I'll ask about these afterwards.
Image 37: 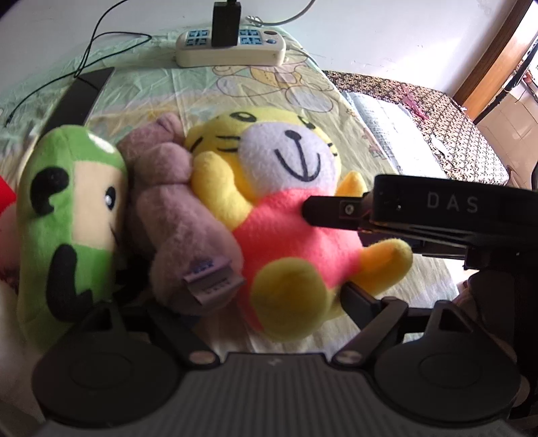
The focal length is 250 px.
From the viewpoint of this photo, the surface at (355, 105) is 51.6 cm away.
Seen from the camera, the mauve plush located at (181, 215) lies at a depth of 10.7 cm.
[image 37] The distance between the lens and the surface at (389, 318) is 8.1 cm.
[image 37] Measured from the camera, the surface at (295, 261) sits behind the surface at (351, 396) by 8.1 cm.
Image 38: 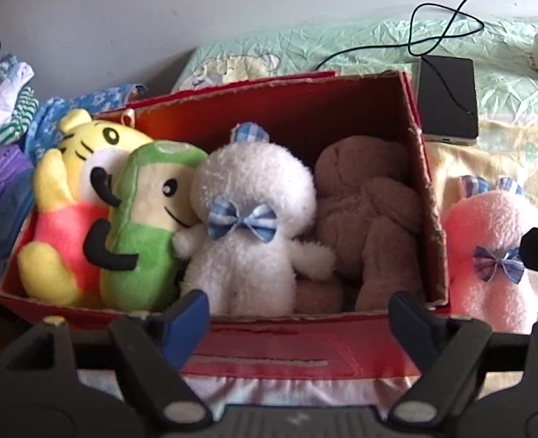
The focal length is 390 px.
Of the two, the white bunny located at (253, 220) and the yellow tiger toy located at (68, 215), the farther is the yellow tiger toy.
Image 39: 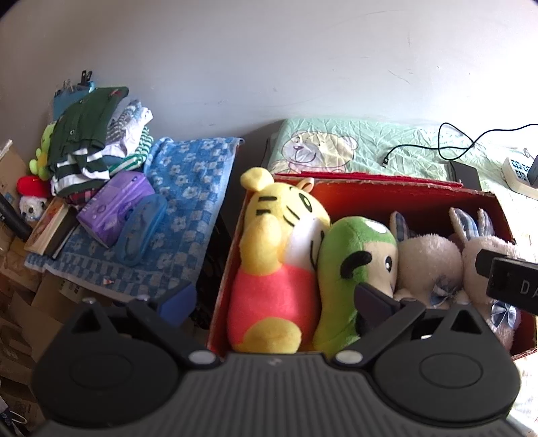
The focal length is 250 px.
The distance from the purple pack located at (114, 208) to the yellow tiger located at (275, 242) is 36.8 cm.
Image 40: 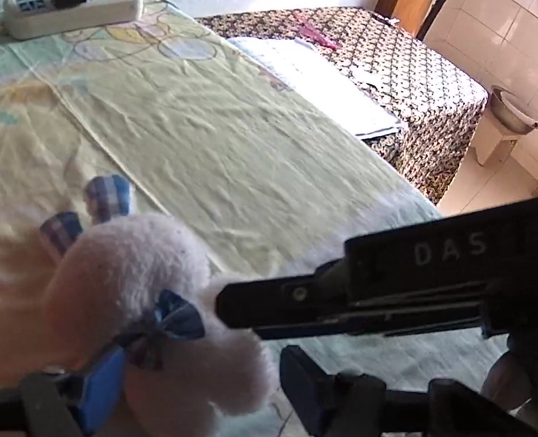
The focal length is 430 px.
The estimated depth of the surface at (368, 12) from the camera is 120.9 cm.
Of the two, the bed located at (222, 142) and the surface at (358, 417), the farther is the bed located at (222, 142).
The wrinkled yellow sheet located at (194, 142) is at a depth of 35.2 cm.
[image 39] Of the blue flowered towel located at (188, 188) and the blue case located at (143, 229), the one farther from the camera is the blue flowered towel.
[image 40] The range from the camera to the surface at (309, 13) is 101.6 cm.
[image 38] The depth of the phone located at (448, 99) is 41.6 cm.
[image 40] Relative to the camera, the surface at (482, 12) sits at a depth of 215.1 cm.
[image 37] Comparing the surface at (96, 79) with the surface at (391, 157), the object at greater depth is the surface at (391, 157).
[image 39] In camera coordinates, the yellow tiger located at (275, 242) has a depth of 18.4 cm.
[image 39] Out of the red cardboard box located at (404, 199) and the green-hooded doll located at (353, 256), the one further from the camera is the red cardboard box.
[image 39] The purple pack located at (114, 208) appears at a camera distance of 39.2 cm.
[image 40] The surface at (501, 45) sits 218.8 cm from the camera.
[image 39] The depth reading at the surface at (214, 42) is 44.6 cm.
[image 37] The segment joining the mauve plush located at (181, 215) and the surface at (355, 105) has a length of 53.9 cm.
